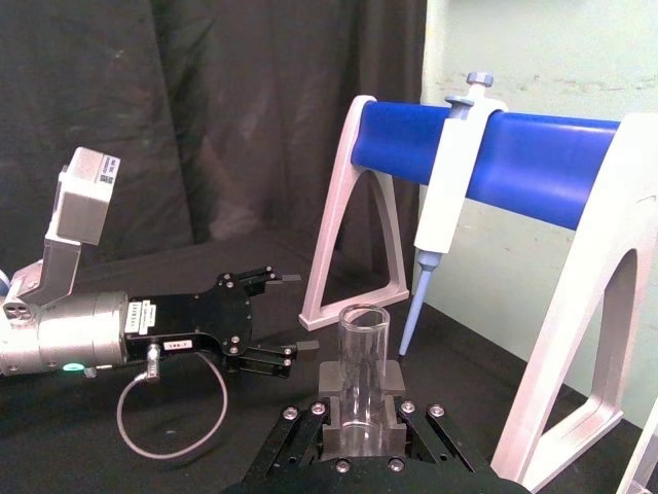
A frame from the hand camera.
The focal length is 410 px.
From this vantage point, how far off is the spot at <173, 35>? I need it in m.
0.621

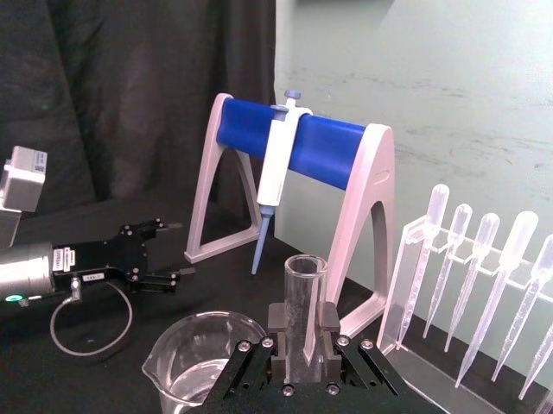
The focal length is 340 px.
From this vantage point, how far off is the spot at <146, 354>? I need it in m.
0.417

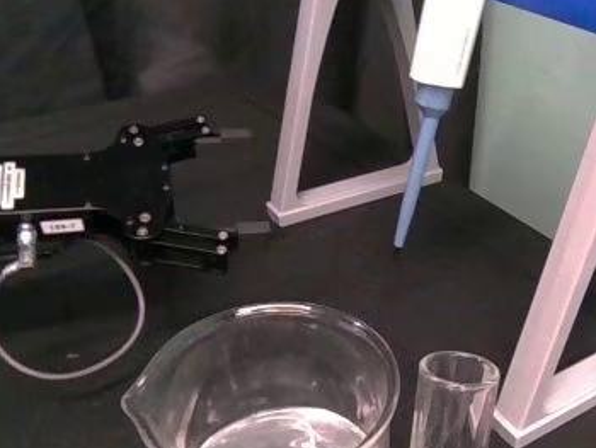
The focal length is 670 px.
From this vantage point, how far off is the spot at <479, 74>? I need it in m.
0.944

